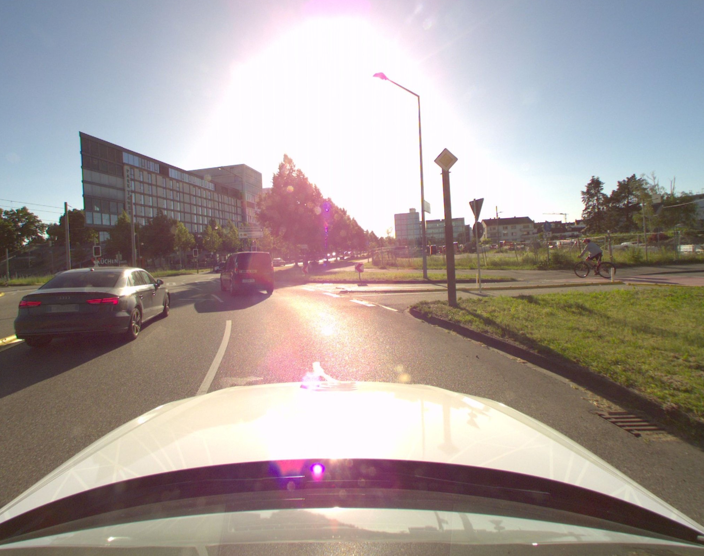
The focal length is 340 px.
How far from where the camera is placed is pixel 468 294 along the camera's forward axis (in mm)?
11881

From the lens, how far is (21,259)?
201 ft

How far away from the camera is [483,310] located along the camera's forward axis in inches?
317

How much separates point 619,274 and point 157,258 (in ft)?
255

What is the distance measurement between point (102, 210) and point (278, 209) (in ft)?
177

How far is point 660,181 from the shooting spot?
212 ft

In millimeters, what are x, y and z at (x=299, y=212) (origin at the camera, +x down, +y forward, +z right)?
(-8036, 41265, -6721)

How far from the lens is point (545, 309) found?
7395 millimetres

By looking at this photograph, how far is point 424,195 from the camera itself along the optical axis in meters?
18.0

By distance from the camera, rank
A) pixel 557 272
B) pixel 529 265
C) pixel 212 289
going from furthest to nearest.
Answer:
pixel 529 265, pixel 557 272, pixel 212 289

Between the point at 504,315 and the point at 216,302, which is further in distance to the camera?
the point at 216,302

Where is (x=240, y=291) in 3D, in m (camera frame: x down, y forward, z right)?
(0.53, 13.26, -4.47)

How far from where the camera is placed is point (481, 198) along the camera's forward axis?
11.7 m

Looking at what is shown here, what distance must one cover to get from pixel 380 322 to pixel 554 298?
4.50 metres

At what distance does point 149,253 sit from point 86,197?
16519 millimetres

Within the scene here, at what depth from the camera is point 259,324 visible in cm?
762

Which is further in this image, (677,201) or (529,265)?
(677,201)

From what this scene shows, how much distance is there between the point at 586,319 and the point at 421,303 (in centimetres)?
366

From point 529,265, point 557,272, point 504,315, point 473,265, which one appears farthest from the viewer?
point 473,265

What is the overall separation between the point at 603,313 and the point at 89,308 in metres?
9.25

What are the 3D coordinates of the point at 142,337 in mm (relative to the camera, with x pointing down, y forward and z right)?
(1166, 6559, -4204)

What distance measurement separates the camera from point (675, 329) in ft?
18.6
